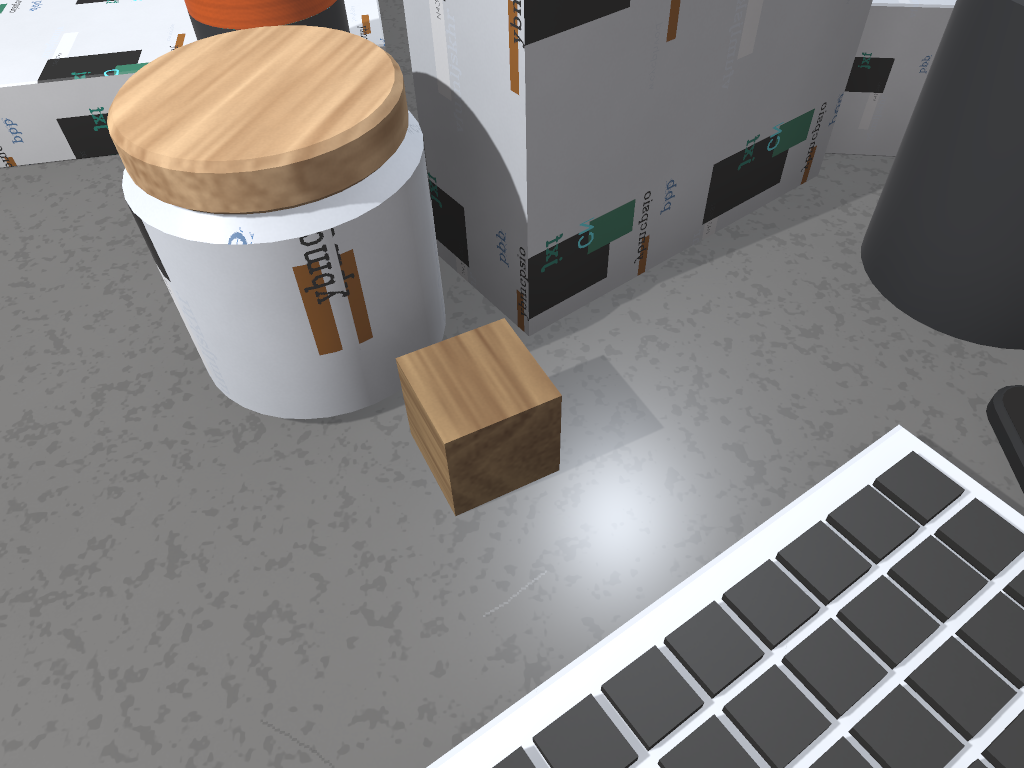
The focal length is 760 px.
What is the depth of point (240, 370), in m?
0.227
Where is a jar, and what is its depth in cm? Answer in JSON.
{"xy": [286, 213], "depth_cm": 18.9}
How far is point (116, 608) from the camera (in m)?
0.205
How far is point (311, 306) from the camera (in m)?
0.206
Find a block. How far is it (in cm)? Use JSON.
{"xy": [482, 414], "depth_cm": 20.1}
